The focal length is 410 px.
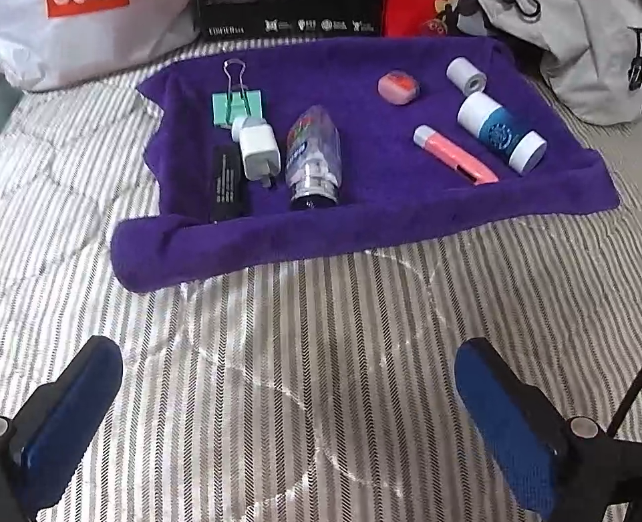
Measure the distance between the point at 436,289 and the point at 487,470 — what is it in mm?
117

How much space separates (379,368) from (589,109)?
0.361 metres

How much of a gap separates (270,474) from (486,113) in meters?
0.299

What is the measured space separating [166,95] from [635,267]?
0.417 metres

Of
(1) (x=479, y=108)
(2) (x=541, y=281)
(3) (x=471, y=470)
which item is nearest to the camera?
(3) (x=471, y=470)

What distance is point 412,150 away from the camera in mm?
317

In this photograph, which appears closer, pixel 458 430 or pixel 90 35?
pixel 458 430

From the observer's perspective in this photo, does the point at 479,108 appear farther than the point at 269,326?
Yes

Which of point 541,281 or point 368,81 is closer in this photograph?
point 541,281

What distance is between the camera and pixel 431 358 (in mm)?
228

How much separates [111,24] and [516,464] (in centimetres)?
43.7

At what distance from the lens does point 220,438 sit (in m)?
0.198

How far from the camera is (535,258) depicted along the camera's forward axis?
269 mm

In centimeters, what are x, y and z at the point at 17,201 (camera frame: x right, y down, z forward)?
(-26.1, -4.6, 28.1)

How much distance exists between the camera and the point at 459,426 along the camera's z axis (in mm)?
206

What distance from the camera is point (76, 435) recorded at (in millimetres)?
77

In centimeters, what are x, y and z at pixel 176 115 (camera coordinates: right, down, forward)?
(-11.2, -11.2, 29.0)

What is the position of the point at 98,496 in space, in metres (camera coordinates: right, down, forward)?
(-0.116, 0.131, 0.172)

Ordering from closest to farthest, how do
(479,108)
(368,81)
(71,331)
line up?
(71,331) < (479,108) < (368,81)

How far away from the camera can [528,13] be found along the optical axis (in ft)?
1.009

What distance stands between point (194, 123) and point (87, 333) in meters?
0.185

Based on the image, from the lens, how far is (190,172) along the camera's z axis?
0.897ft

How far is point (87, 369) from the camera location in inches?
3.41
